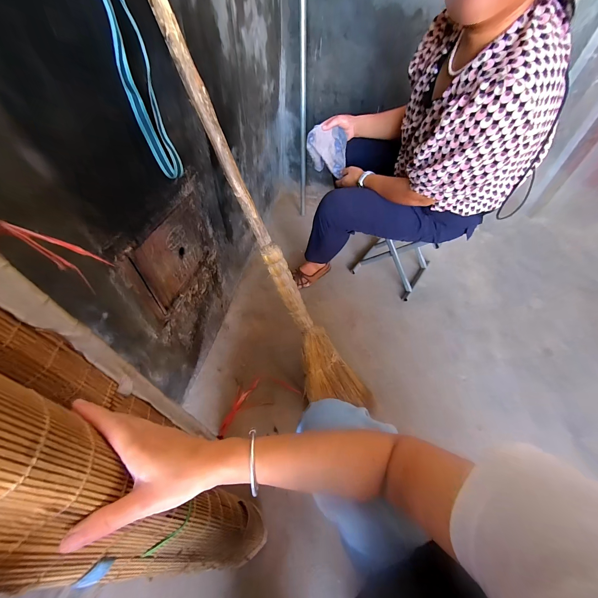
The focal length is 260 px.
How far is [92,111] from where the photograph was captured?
0.37m

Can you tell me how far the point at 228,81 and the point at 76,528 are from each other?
37.49 inches

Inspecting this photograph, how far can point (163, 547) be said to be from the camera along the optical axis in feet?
1.09

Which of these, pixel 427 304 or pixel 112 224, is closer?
pixel 112 224

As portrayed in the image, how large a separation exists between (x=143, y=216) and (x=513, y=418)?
123.0cm

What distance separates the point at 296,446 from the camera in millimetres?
285

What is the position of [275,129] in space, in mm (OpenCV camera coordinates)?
(-112, -805, 1241)

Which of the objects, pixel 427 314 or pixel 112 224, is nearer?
pixel 112 224

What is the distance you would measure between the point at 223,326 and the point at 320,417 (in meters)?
0.69

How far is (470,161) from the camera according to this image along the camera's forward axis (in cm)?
55.5

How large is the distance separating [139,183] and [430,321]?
104.3 centimetres

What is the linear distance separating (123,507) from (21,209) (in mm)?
347

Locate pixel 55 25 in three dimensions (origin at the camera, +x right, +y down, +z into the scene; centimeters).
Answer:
(-28.7, -32.3, 30.9)

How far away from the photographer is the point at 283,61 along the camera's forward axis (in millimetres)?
1132

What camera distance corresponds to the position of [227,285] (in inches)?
38.83

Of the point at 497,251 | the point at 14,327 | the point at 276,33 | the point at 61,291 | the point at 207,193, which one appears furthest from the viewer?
the point at 497,251

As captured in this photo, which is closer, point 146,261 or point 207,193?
point 146,261

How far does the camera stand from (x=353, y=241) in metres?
1.26

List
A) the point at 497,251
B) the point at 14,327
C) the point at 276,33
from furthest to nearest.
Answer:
the point at 497,251 → the point at 276,33 → the point at 14,327

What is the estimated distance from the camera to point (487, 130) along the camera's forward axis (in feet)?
1.66

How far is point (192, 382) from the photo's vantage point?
0.84m

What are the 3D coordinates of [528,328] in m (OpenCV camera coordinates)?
(0.953, 0.122, 1.087)

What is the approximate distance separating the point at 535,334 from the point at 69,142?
1.51 m
